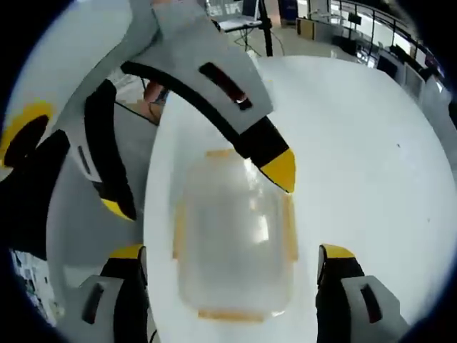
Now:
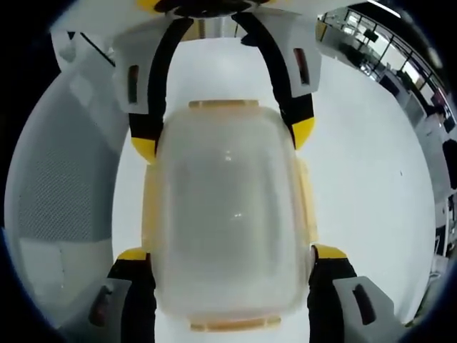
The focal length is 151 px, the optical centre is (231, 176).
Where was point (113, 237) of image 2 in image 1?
[145, 231]
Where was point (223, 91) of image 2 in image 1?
hidden
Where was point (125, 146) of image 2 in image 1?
[151, 166]
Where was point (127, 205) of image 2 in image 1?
[156, 206]
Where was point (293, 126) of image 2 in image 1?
moved
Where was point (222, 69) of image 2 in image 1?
hidden
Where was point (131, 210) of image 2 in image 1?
[159, 209]
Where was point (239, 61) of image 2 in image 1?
hidden
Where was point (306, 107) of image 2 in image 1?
moved
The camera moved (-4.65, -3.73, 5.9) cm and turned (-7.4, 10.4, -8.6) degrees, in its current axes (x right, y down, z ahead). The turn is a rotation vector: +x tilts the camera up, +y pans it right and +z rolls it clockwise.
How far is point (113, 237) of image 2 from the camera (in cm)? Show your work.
Same point in image 1: (145, 231)
Lens distortion: too large to triangulate
Depth by eye ≈ 14.3 cm
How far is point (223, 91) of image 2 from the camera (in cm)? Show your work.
Same point in image 1: hidden, so can't triangulate
Depth by eye ≈ 22.6 cm
